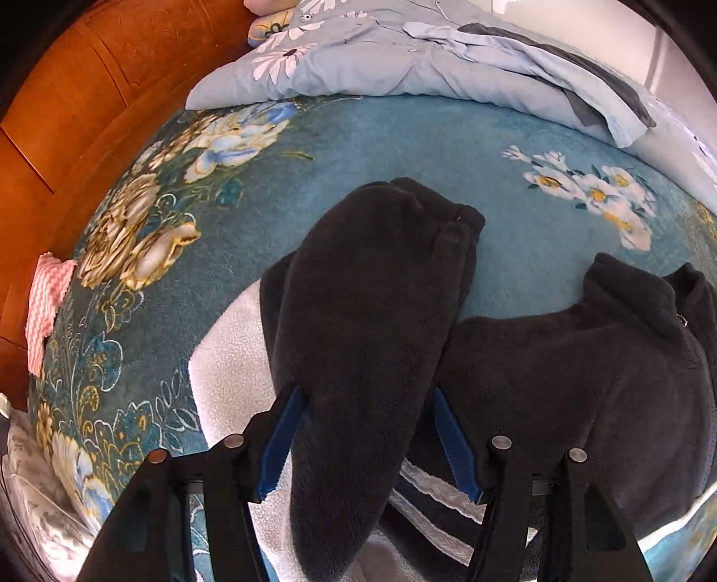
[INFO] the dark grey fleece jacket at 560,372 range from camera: 114 millimetres.
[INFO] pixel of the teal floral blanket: 403,143
